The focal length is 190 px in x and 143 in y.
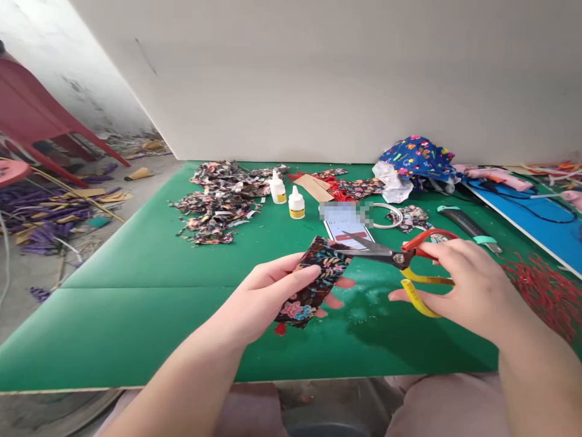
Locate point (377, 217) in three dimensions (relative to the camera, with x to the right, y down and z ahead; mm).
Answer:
(181, -4, 371)

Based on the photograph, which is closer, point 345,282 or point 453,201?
point 345,282

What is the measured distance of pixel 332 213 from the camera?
38.5cm

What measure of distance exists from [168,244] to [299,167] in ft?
1.25

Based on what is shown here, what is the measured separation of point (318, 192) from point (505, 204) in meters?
0.43

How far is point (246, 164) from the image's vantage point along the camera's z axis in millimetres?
567

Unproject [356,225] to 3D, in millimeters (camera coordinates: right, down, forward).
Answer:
(129, 19, 353)

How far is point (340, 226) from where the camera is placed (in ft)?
1.16

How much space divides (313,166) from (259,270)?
0.46 meters

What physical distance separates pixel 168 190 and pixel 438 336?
60.7cm

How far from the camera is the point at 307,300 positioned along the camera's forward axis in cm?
17.0

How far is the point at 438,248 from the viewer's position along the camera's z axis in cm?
15.0

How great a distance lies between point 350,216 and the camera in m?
0.37

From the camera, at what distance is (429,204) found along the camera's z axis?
396 millimetres

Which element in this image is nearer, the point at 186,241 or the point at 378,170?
the point at 186,241

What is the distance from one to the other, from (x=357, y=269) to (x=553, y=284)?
0.33m

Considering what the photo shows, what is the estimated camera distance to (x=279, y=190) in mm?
395

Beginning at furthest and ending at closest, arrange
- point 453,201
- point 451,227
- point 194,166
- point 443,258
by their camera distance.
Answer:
point 194,166 > point 453,201 > point 451,227 > point 443,258

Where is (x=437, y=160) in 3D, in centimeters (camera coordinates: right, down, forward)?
(34.4, -18.0, 39.4)

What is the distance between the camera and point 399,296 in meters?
0.16

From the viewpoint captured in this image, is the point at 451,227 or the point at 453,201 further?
the point at 453,201

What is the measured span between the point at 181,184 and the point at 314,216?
0.34 m

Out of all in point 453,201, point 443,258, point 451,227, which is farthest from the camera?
point 453,201
